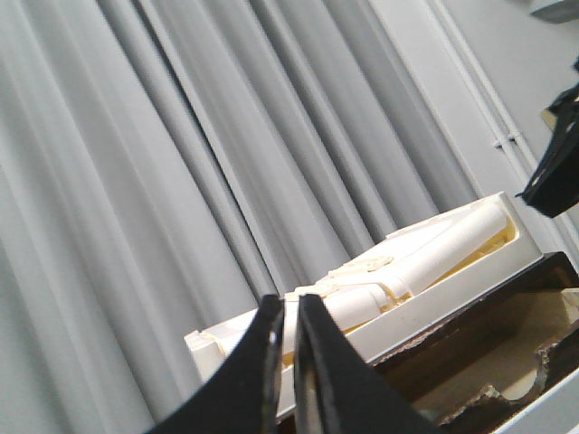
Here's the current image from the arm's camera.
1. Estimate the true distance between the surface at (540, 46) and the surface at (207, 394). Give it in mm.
Best guess: 1562 mm.
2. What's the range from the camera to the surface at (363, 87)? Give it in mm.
1169 mm from the camera.
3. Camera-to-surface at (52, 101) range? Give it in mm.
Roughly 886 mm.
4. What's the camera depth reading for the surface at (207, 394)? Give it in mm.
Estimated at 69 mm.
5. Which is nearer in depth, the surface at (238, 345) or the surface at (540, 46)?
I'd say the surface at (238, 345).
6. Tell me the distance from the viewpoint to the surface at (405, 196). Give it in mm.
Maybe 1113 mm.
